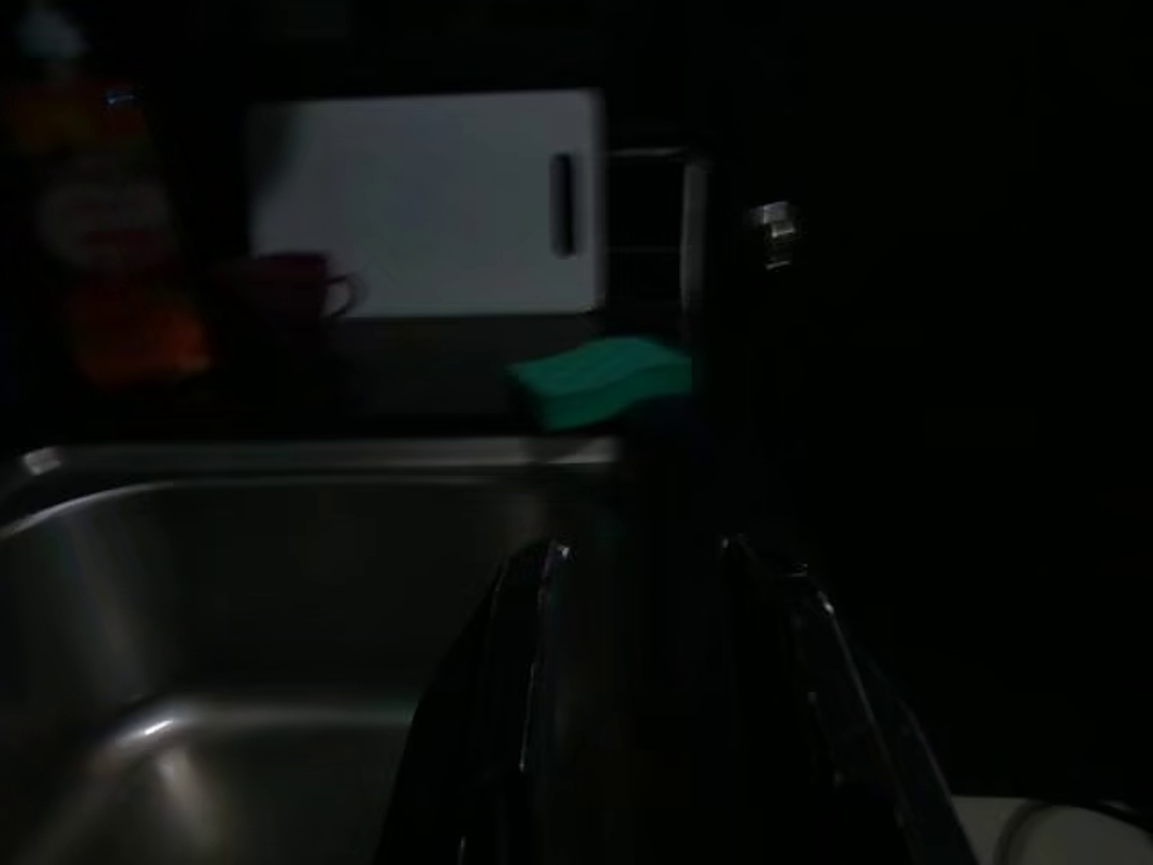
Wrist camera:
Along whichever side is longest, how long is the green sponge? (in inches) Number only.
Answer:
3.9
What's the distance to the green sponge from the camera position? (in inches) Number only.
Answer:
17.4
